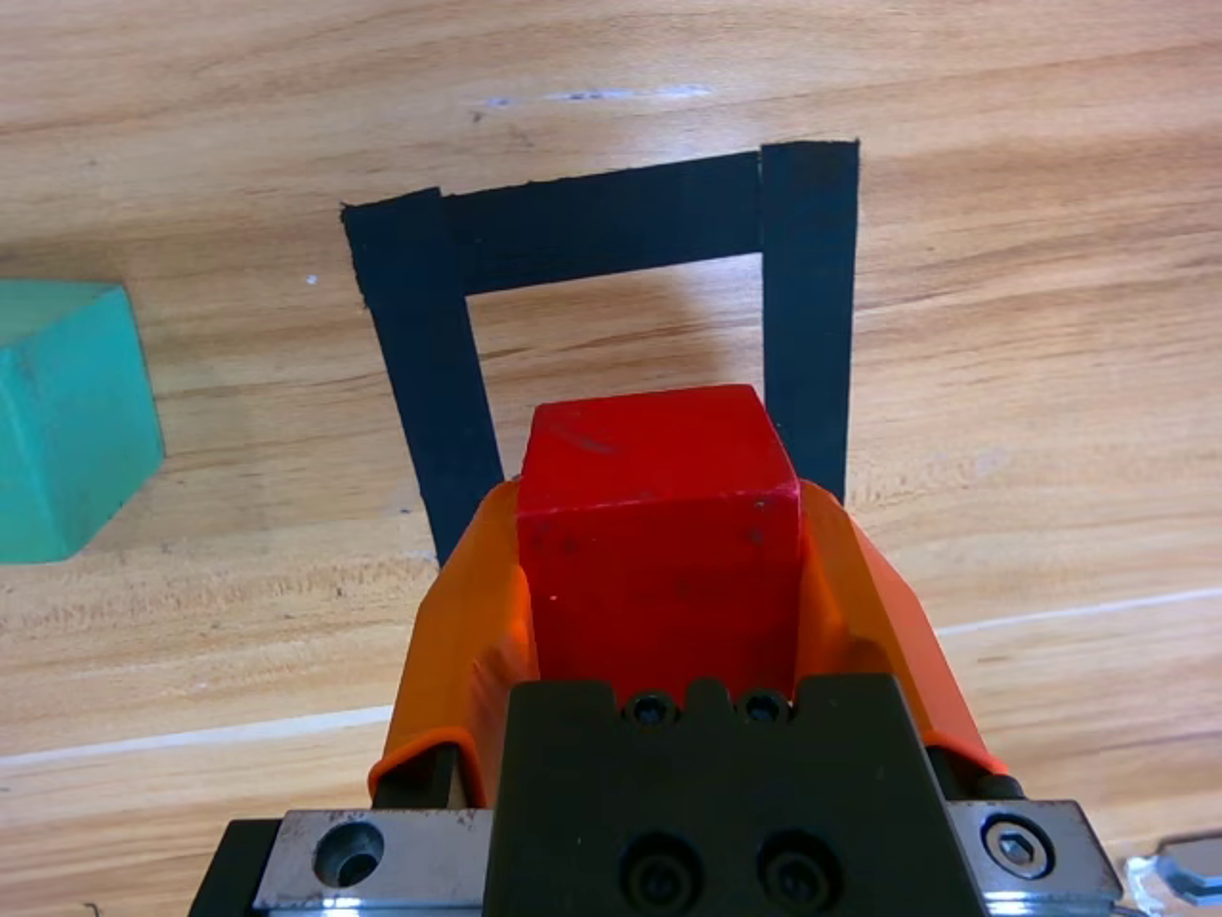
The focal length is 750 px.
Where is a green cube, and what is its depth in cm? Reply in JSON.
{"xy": [83, 447], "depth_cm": 13.6}
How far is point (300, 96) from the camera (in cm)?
13.6
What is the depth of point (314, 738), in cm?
21.0
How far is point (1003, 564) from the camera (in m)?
0.199
